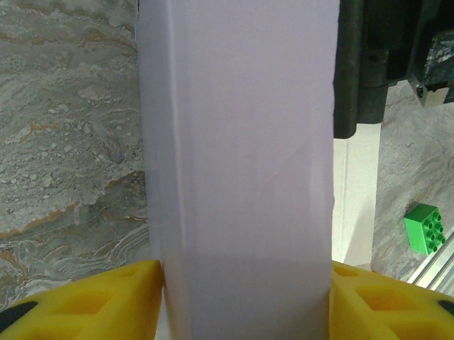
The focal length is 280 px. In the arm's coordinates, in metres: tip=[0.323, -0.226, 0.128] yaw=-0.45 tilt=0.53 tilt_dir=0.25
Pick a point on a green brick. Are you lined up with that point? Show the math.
Green brick: pixel (423, 221)
Spot straight below the gripper: (234, 274)
Gap right in the image ≈ 0.271 m
Gap up in the image ≈ -0.046 m, after correcting for the viewing angle (in raw pixels, the point is above the landing spot)
Image right, in the arm's axes = (cos(yaw), sin(yaw)) = (cos(-0.45), sin(-0.45)) = (0.900, -0.435)
Image up, in the arm's axes = (-sin(yaw), cos(yaw)) = (0.435, 0.900)
Move = gap right × image right + gap up × image up = 0.271 × (0.900, -0.435) + (-0.046) × (0.435, 0.900) = (0.224, -0.159) m
New position = tip + move = (0.323, -0.226) + (0.224, -0.159) = (0.547, -0.385) m
Distance to move = √(0.224² + (-0.159)²) = 0.275 m
Lined up (within 0.02 m)? 0.275 ≥ 0.02, so no
